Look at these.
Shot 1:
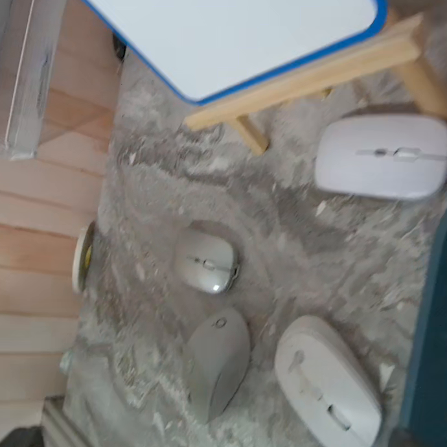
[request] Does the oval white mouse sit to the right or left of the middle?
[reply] Right.
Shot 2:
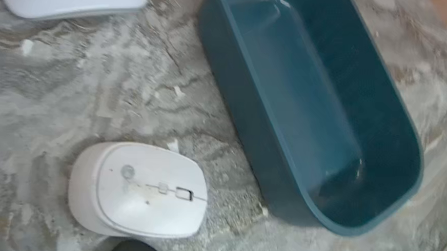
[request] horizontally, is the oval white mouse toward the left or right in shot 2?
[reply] Left.
